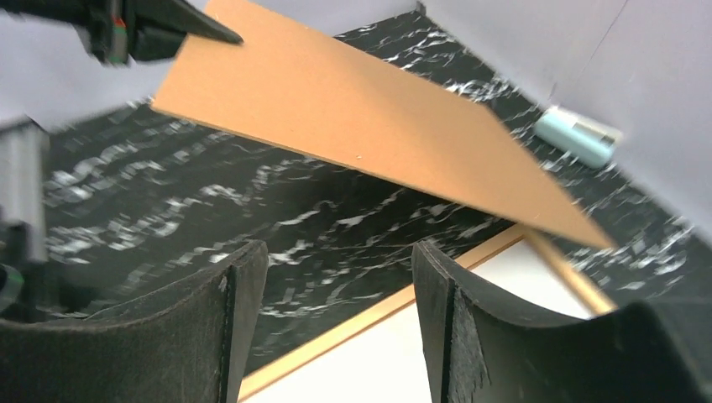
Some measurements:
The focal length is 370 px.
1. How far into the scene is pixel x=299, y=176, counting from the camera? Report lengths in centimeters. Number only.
50
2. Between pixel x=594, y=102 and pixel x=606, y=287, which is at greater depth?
pixel x=594, y=102
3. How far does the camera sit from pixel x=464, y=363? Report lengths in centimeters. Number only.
8
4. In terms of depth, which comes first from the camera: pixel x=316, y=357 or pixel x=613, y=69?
pixel x=316, y=357
